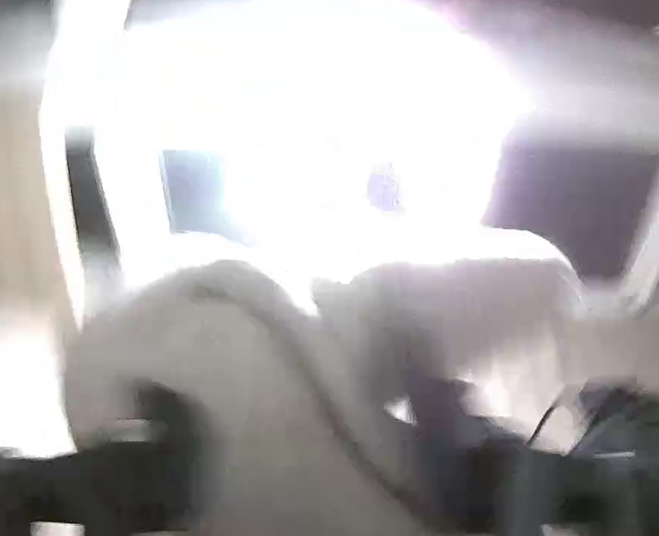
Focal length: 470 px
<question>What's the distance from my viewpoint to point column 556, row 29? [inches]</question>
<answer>Roughly 21.3 inches.</answer>
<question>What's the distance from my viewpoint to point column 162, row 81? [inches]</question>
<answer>Roughly 21.4 inches.</answer>
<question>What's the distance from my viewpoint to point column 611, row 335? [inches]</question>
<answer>Roughly 28.6 inches.</answer>
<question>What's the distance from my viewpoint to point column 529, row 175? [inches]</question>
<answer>Roughly 28.3 inches.</answer>
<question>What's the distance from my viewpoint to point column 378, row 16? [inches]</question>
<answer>Roughly 21.4 inches.</answer>
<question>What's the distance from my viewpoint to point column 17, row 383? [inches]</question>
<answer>Roughly 24.1 inches.</answer>
